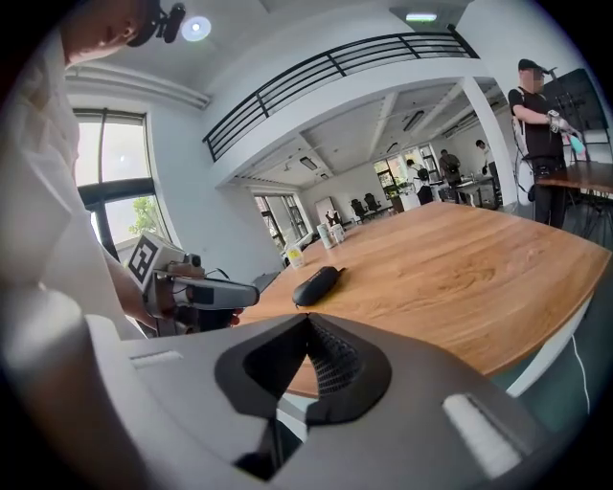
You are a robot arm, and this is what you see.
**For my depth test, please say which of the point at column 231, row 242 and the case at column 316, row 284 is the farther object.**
point at column 231, row 242

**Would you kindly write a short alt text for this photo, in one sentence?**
A fisheye view over a wooden table in a bright white room with a black-railed balcony and several people.

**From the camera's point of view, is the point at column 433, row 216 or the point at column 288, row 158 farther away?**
point at column 288, row 158

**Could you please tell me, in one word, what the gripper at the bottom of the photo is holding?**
Nothing

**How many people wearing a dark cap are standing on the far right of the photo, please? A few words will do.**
Just one person

